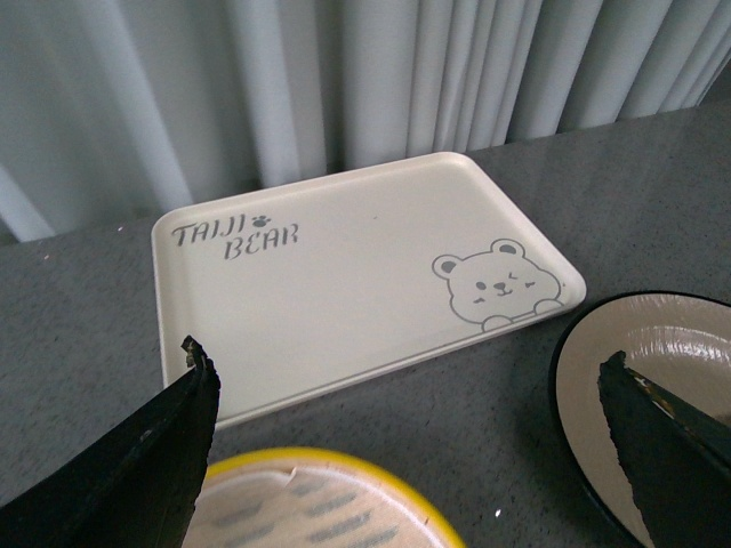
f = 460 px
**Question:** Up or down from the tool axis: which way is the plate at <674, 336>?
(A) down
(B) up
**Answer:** (A)

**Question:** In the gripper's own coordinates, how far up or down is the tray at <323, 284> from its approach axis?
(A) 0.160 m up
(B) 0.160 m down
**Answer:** (B)

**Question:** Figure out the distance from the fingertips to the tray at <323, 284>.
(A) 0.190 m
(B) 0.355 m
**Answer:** (B)

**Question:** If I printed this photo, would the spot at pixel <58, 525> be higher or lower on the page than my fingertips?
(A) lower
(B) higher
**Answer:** (A)

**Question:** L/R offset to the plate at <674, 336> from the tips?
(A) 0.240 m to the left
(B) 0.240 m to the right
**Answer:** (B)

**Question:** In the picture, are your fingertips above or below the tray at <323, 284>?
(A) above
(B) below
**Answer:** (B)

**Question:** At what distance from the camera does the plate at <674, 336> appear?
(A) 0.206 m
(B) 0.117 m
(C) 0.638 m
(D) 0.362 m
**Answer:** (D)

